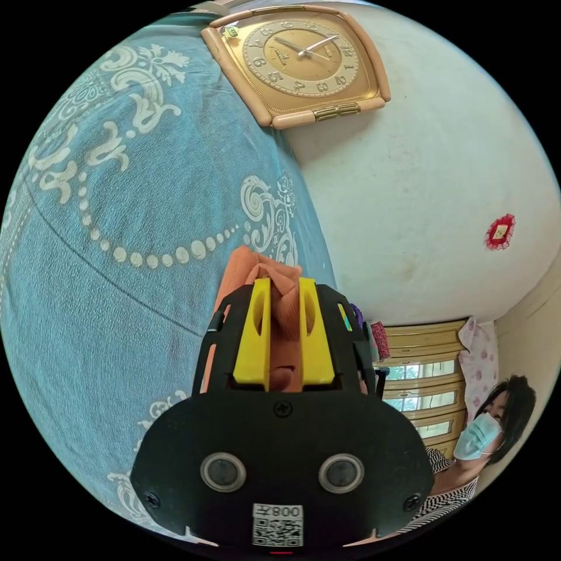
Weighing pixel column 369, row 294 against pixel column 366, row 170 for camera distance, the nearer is pixel column 366, row 170.
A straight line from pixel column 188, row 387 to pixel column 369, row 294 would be 59.5 inches long.
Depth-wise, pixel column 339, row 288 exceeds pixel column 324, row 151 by 35.0 inches.
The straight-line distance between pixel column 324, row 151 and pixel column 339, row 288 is 42.8 inches.
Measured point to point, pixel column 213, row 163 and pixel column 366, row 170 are 23.7 inches apart.
